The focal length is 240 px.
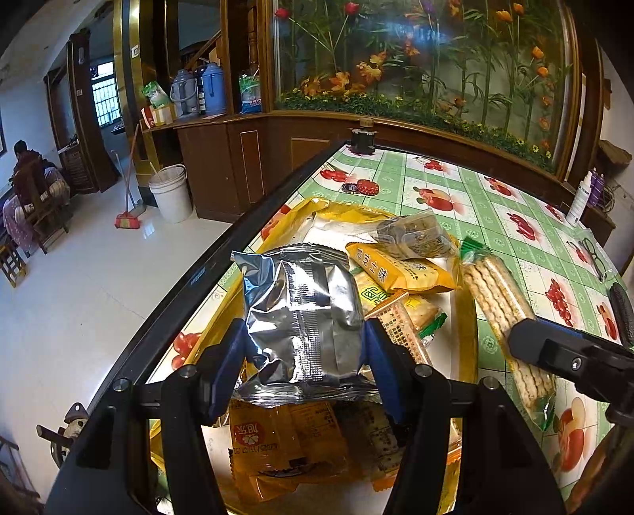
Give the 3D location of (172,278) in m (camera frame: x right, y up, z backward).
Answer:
(-0.765, -0.109, -1.265)

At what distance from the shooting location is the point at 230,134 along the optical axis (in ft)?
3.979

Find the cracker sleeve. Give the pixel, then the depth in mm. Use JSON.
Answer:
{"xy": [503, 312], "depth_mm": 85}

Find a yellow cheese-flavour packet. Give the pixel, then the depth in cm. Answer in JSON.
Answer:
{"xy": [400, 271], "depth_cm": 18.0}

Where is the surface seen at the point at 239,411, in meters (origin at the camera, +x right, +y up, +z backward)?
(-0.036, -0.084, -0.113)

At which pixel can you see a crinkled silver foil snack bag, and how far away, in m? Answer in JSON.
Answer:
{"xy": [302, 317], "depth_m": 0.107}

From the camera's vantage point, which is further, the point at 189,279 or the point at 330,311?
the point at 189,279

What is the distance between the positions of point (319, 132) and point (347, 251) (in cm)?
114.2

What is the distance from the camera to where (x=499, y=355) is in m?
0.166

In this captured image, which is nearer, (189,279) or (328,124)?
(189,279)

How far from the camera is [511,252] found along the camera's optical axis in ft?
0.899

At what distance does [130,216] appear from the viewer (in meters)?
1.701

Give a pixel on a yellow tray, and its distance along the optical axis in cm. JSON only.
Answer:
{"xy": [468, 340], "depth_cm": 15.5}

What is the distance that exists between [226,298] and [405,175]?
438mm

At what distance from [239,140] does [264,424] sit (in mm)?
1427

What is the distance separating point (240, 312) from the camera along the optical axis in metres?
0.183

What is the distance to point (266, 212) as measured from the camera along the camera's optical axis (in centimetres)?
32.2

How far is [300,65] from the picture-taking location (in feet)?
3.402

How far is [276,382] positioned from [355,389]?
0.115 feet

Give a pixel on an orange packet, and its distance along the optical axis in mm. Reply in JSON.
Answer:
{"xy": [277, 447], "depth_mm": 100}

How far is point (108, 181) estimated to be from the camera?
2416mm

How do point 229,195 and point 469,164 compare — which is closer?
point 469,164
